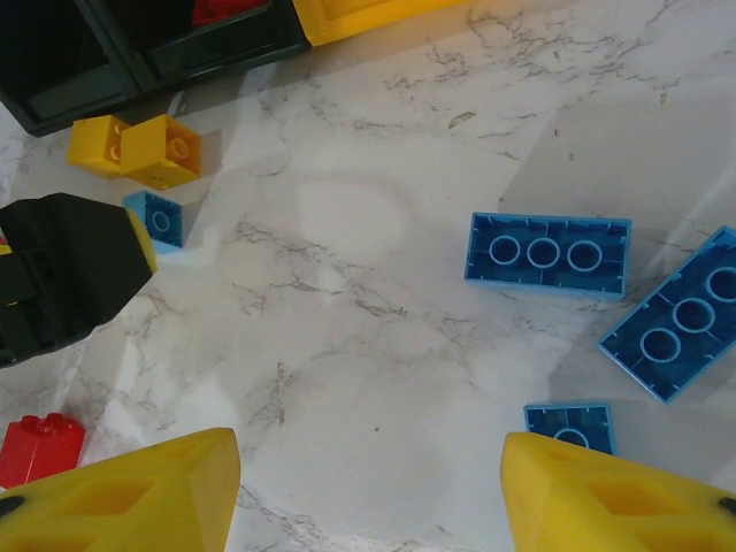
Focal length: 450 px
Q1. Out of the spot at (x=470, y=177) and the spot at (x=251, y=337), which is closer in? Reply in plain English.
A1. Going with the spot at (x=470, y=177).

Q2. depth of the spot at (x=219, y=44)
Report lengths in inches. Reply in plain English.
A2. Estimated at 10.3 in.

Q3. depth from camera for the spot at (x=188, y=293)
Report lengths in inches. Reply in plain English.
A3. The camera is 11.5 in from the spot at (x=188, y=293).

